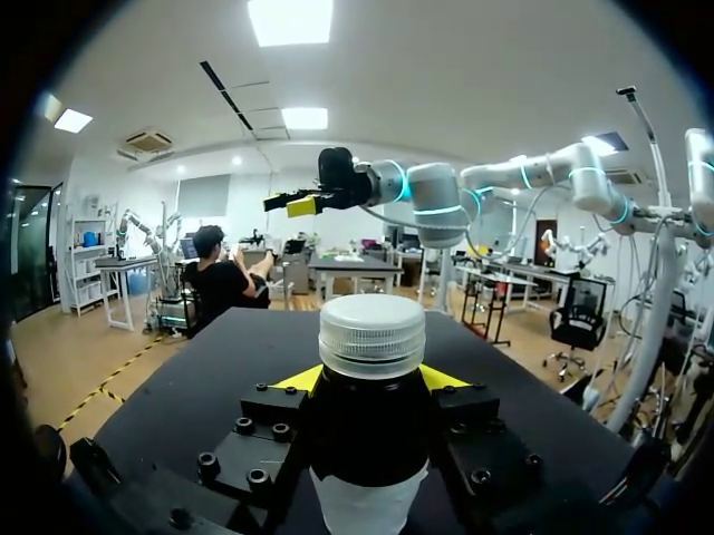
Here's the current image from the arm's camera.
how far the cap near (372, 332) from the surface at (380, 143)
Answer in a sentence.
A string stretched from the cap near (372, 332) to the surface at (380, 143) would measure 3.50 m.
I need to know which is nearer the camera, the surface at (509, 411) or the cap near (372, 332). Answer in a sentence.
Comparing the surface at (509, 411) and the cap near (372, 332), the smaller distance from the camera belongs to the cap near (372, 332).
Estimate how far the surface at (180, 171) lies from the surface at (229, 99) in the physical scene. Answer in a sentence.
A straight line from the surface at (229, 99) to the surface at (180, 171) would be 2.62 m long.
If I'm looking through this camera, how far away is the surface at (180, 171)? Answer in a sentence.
The surface at (180, 171) sits 3.14 m from the camera.
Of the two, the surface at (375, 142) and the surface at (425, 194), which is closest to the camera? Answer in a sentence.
Of the surface at (375, 142) and the surface at (425, 194), nearest the camera position is the surface at (425, 194).
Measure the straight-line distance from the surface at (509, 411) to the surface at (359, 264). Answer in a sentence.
Between the surface at (509, 411) and the surface at (359, 264), the distance is 1.53 m.
